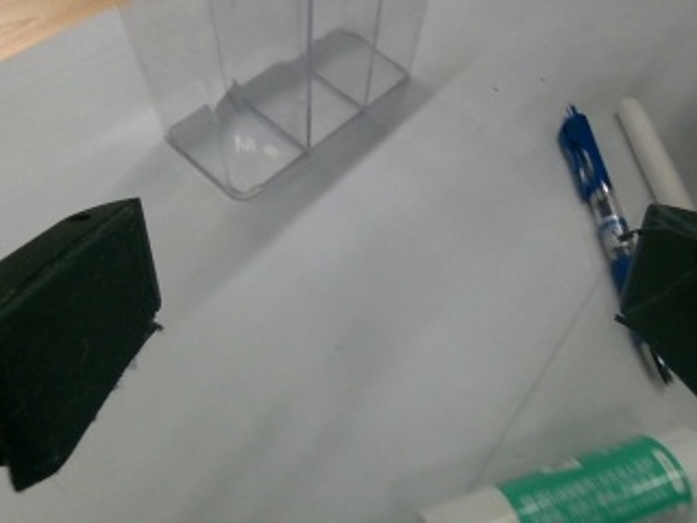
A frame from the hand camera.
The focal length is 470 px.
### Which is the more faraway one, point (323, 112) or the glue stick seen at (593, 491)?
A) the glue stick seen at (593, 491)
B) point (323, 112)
B

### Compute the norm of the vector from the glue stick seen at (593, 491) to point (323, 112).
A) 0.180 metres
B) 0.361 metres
A

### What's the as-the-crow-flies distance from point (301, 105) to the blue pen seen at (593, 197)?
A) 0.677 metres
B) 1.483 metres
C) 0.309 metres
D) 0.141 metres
D

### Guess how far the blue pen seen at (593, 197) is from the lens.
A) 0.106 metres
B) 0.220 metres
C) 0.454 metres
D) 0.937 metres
B

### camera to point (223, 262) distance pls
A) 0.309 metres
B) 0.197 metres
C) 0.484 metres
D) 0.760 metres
B

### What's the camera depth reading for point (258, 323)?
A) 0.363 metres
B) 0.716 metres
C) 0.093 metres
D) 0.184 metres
D

